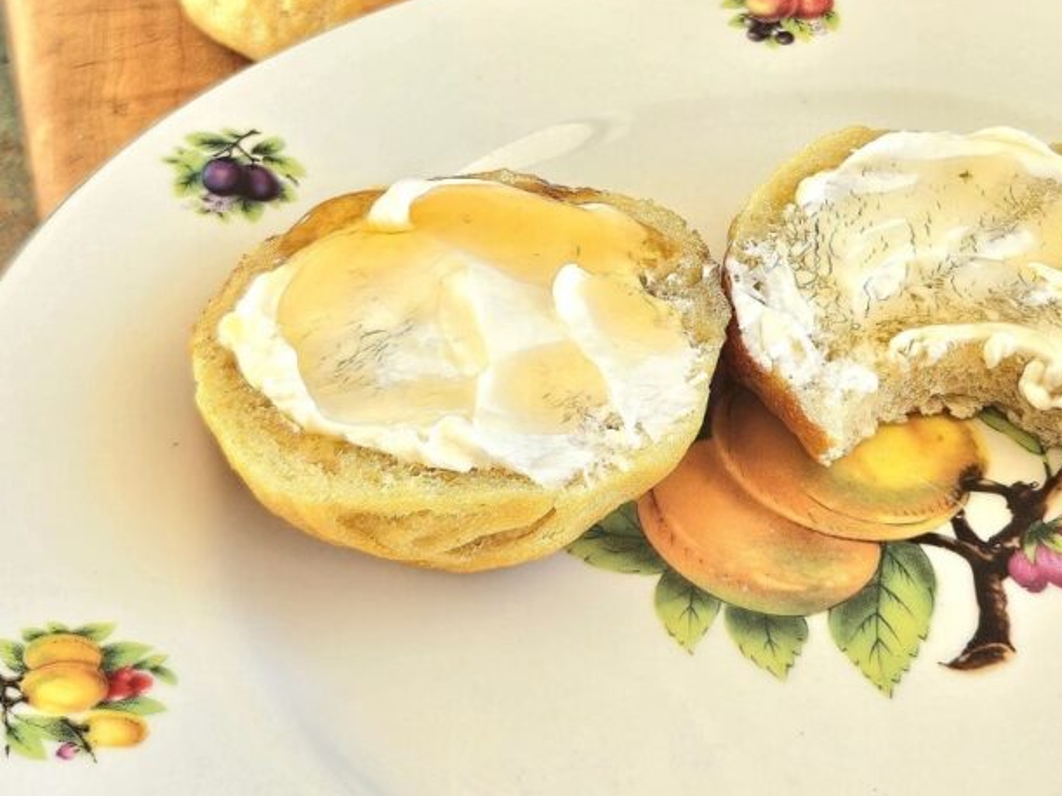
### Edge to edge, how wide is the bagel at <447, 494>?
Probably around 3.5 inches.

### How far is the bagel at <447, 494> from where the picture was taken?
The camera is 14.4 inches from the bagel at <447, 494>.

